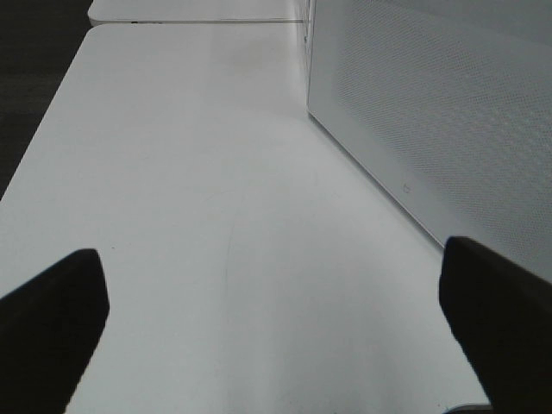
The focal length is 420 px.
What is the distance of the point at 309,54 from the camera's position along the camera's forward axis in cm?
49.6

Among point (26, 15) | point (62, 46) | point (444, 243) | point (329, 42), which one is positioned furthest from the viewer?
point (26, 15)

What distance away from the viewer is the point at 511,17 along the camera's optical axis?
259 millimetres

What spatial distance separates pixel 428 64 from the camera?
332 mm

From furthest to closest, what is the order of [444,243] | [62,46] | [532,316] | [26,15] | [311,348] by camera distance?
[26,15], [62,46], [444,243], [311,348], [532,316]

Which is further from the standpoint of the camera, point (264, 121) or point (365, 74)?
point (264, 121)

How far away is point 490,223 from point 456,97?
0.102 meters

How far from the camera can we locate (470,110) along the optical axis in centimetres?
31.3

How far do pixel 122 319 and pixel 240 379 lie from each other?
11.8 cm

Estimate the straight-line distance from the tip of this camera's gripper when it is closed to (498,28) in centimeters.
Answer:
24.4

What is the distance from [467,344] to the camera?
0.361ft

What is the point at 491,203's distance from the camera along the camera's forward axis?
328 mm

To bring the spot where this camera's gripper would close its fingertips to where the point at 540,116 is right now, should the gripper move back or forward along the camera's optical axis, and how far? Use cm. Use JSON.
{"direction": "forward", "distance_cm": 14.6}

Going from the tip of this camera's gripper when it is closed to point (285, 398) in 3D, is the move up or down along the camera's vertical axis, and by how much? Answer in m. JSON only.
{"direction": "down", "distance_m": 0.130}

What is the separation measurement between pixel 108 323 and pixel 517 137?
0.352m

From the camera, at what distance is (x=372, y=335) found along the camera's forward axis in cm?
36.0

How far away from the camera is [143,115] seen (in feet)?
1.827

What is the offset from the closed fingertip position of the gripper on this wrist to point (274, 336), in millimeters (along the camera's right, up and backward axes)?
(0, -94, -240)

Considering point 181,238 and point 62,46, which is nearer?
point 181,238

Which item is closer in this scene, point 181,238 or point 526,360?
point 526,360

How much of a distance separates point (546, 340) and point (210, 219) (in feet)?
1.251

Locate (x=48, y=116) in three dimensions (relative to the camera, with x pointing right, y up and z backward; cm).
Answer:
(-29.4, 9.4, -56.0)

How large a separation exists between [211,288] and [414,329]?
7.10 inches

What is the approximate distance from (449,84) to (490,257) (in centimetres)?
24.9

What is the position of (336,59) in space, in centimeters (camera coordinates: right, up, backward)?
(6.4, 13.2, -44.0)

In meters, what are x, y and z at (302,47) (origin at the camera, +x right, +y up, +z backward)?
(0.043, 0.215, -0.651)

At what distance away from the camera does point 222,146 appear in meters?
0.514
